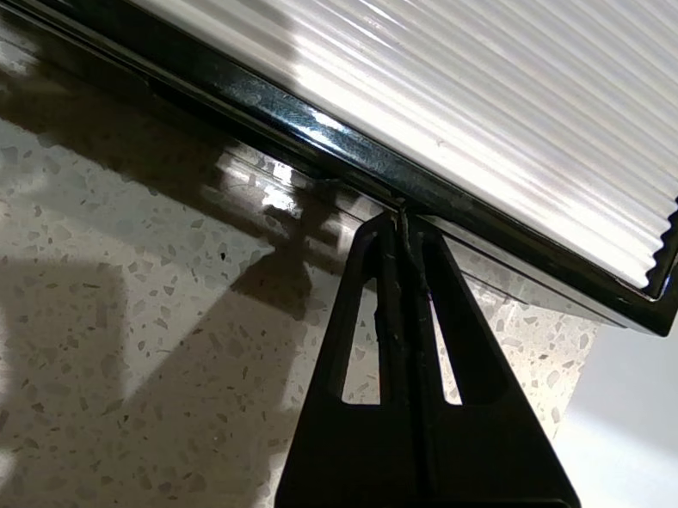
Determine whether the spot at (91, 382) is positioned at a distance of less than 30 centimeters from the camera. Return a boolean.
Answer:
True
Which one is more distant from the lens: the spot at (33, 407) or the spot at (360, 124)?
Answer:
spot at (33, 407)
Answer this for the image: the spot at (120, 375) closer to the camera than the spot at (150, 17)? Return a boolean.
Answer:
False
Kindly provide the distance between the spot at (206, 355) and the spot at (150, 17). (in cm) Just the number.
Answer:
10.3
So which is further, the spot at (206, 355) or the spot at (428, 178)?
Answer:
spot at (206, 355)
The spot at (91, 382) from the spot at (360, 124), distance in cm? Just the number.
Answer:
11.1
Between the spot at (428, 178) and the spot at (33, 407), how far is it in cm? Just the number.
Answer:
12.8
